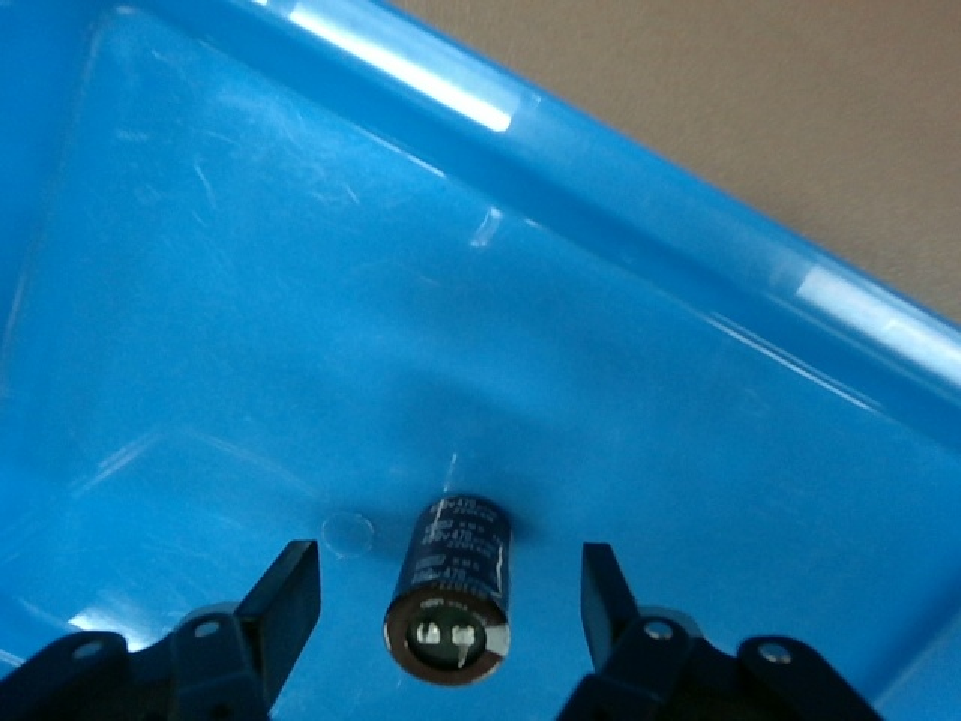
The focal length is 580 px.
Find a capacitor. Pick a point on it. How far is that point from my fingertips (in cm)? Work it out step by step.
Where the fingertips would meet: pixel (448, 587), depth ≈ 16.4 cm
Capacitor: pixel (451, 589), depth ≈ 13.6 cm
Forward = object depth - fingertip depth = 13.6 - 16.4 = -2.8 cm
Right of the fingertips ≈ 0.2 cm
Down from the fingertips ≈ -1.0 cm
Distance = sqrt(forward^2 + right^2 + down^2) = sqrt((-2.8)^2 + 0.2^2 + (-1.0)^2) = 3.0 cm
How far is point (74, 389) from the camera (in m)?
0.170
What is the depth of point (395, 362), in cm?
16.2
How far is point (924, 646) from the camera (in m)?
0.175
